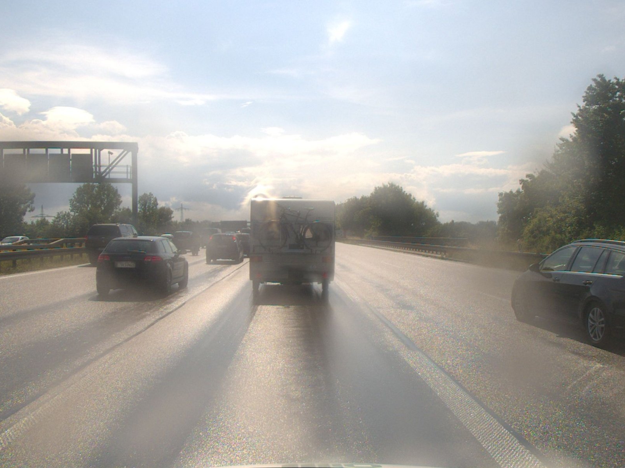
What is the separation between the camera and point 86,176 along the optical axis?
48.0 meters

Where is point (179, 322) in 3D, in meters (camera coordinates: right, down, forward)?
(-2.25, 1.44, 10.66)

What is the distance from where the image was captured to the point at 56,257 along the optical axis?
97.9 ft

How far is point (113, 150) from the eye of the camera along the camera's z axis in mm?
48086

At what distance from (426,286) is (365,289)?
2.23 metres

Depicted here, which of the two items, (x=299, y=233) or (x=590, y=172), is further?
(x=590, y=172)

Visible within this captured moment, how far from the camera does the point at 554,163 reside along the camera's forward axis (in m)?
38.2

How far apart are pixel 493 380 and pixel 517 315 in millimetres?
5743

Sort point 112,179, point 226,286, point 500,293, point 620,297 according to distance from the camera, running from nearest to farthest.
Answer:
1. point 620,297
2. point 500,293
3. point 226,286
4. point 112,179

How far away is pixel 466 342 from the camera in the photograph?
8.91 metres

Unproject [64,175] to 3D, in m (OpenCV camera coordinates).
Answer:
(-18.91, -4.23, 47.63)

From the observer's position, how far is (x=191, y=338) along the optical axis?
9.11 meters

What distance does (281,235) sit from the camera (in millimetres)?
15573

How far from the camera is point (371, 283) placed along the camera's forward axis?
63.3 feet

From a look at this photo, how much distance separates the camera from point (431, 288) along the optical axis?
1787 cm

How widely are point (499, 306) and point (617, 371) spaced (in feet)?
20.7

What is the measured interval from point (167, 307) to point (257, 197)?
189 inches

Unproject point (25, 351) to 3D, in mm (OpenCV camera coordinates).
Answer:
(-3625, 1411, 7883)

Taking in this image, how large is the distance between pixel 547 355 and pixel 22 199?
244 feet

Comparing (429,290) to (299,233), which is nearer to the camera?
(299,233)

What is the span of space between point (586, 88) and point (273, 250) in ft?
75.0

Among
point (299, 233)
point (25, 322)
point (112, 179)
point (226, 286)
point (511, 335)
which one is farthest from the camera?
point (112, 179)
